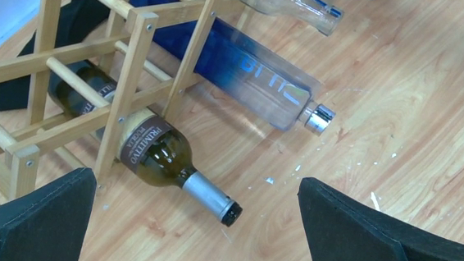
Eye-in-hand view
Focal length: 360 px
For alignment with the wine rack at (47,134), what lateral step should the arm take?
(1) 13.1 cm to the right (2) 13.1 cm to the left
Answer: (2)
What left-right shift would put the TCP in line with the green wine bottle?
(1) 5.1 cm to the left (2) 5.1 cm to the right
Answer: (1)
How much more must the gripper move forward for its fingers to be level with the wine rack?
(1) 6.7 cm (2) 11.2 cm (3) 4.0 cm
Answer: (2)
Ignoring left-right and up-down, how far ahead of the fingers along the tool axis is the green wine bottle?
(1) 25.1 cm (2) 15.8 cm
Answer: (2)
